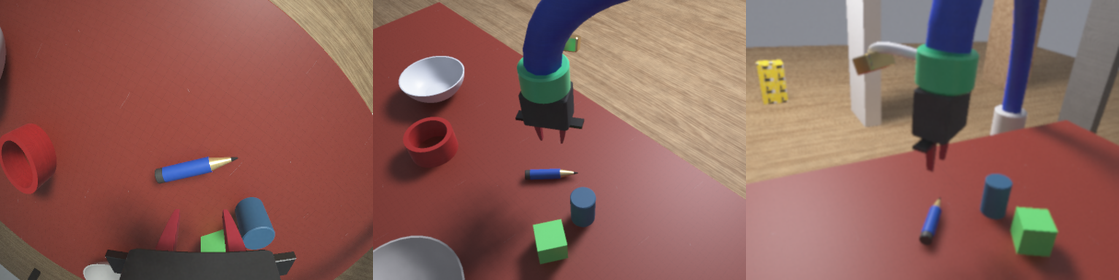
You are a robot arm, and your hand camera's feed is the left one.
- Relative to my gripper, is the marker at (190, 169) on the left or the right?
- Left.
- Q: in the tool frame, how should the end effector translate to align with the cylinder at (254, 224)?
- Right: 0.062 metres; down: 0.058 metres.
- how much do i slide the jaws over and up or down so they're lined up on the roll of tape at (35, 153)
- Left: 0.217 metres; up: 0.024 metres.
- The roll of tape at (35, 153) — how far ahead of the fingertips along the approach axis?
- About 0.058 metres.
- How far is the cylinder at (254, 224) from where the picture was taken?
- About 0.208 metres.
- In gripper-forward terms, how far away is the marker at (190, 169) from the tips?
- About 0.080 metres.
